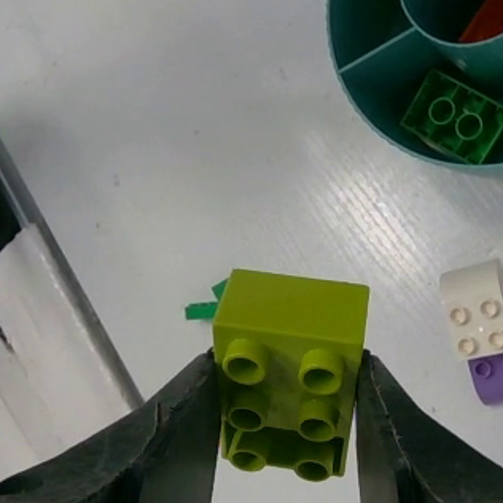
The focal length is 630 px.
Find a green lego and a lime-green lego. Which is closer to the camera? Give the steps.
Green lego: at (459, 115), depth ≈ 30.8 cm
Lime-green lego: at (292, 338), depth ≈ 12.7 cm
Depths: 12.7 < 30.8
Closer: lime-green lego
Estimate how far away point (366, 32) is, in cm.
31.1
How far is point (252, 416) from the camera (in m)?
0.144
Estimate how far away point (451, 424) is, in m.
0.369
